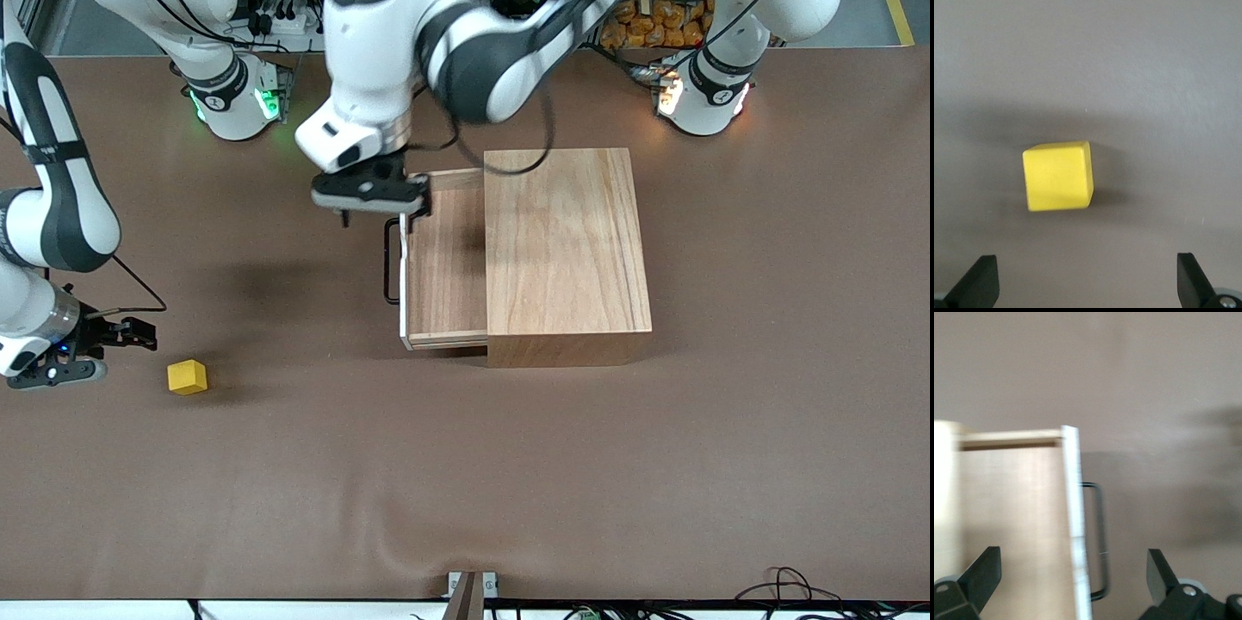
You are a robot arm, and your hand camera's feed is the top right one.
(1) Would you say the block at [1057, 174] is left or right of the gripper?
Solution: Left, judging by the image.
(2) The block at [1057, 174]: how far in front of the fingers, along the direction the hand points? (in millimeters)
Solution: 91 mm forward.
